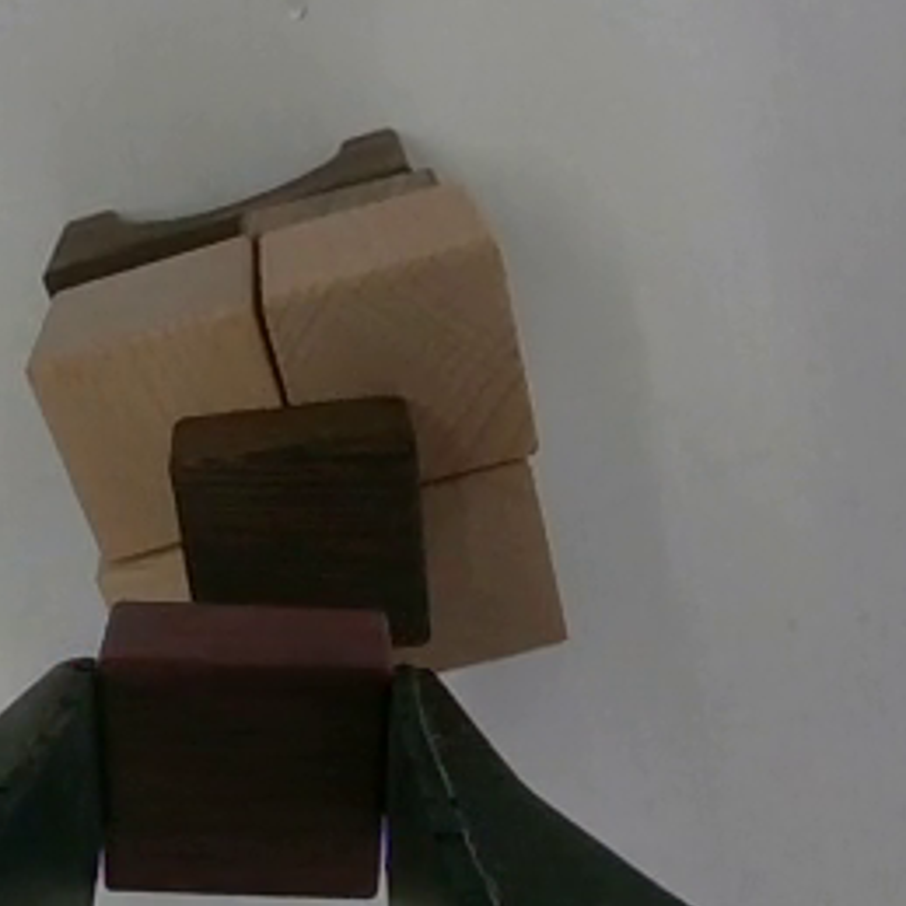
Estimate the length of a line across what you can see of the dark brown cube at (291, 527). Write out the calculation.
True span ≈ 3.0 cm
Endpoints: (183, 534), (420, 519)
Span in the image = √((420 − 183)² + (534 − 519)²) = 237 px
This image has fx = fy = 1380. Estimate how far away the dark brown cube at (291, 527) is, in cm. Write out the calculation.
Depth = focal length × true span ÷ span in the image = 1380 × 3.0 ÷ 237 = 17.5 cm
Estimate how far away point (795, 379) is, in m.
0.257
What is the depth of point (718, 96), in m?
0.232
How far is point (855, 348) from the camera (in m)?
0.255
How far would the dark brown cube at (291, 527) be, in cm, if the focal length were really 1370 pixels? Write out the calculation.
Depth = focal length × true span ÷ span in the image = 1370 × 3.0 ÷ 237 = 17.3 cm
